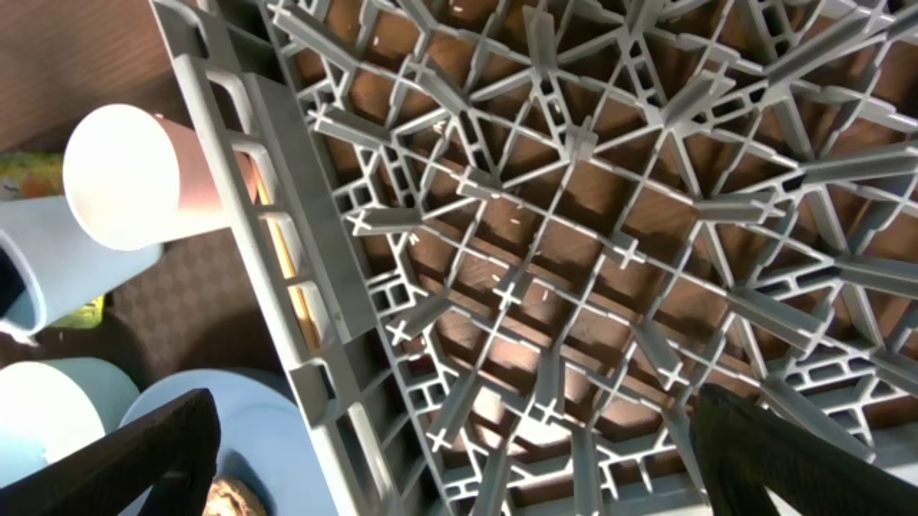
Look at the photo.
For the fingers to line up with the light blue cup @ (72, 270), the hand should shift 219 millimeters left.
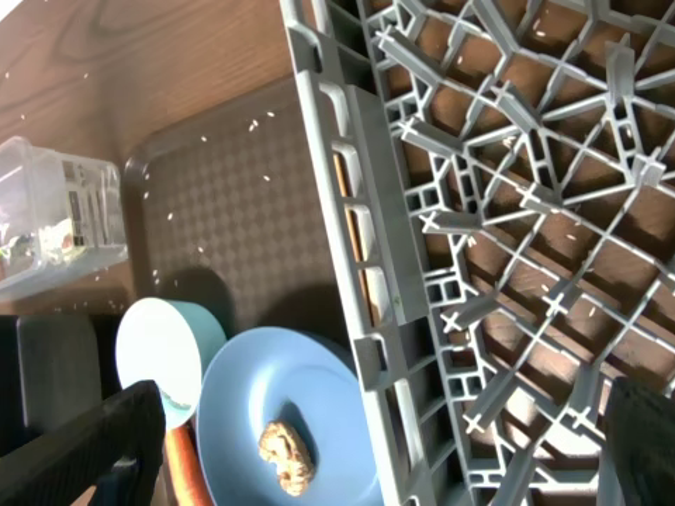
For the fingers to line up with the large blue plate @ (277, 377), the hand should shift 97 millimeters left.
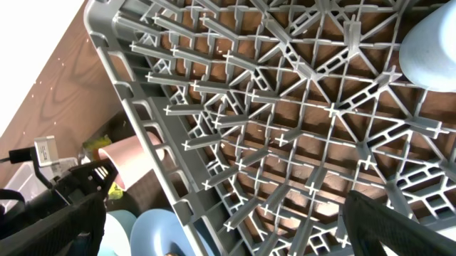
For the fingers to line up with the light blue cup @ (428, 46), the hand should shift 149 millimeters right.
